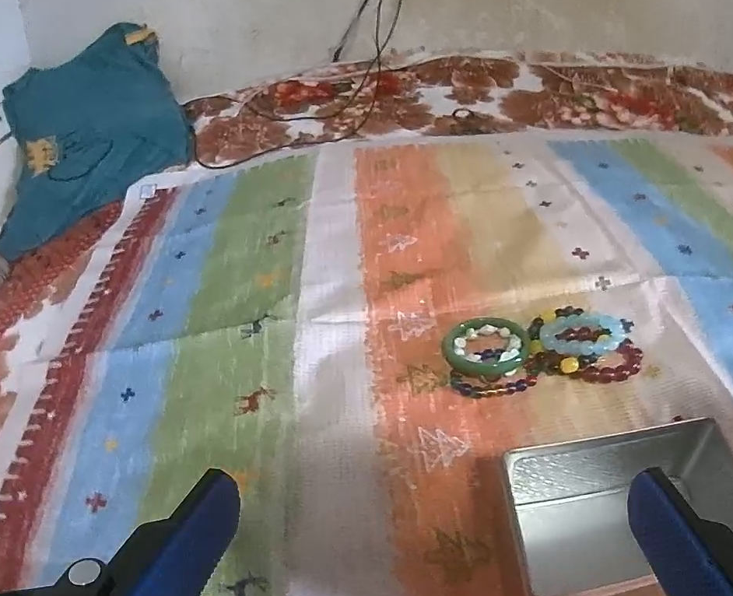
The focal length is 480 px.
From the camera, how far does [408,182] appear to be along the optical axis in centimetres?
63.8

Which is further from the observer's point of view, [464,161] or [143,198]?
[143,198]

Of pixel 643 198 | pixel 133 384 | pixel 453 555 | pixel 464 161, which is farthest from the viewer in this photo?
pixel 464 161

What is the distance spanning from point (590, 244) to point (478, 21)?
70.6 centimetres

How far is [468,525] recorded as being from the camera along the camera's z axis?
27.0 centimetres

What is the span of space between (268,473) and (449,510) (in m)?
0.129

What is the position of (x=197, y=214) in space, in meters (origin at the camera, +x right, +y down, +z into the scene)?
(-0.248, -0.124, 0.661)

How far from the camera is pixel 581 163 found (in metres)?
0.652

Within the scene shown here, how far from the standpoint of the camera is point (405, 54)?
3.185 feet

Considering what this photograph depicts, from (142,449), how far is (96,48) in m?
1.007

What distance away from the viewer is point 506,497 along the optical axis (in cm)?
22.4

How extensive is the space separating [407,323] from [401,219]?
0.593ft

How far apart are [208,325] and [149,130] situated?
564 mm

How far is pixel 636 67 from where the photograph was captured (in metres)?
0.890

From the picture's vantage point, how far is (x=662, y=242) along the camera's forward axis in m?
0.477

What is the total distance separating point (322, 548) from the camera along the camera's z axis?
26.5 cm

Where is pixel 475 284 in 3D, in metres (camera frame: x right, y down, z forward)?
(0.105, -0.014, 0.457)

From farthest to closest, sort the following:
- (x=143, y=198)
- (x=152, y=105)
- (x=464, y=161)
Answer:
(x=152, y=105)
(x=143, y=198)
(x=464, y=161)

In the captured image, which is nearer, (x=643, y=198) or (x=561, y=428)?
(x=561, y=428)

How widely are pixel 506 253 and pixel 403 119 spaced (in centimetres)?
44.5

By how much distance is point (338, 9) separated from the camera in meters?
0.910

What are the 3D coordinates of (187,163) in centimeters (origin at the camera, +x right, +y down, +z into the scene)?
(-33.2, -24.9, 81.1)
